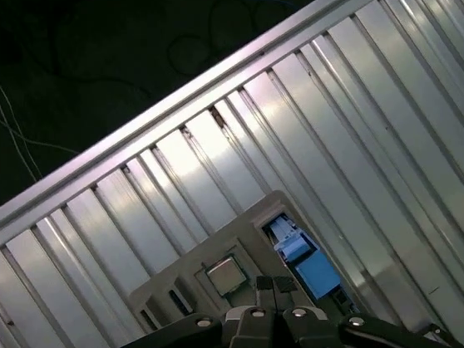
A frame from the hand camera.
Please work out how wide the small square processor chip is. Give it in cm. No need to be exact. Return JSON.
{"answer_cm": 3}
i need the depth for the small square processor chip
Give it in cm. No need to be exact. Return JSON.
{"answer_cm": 35}
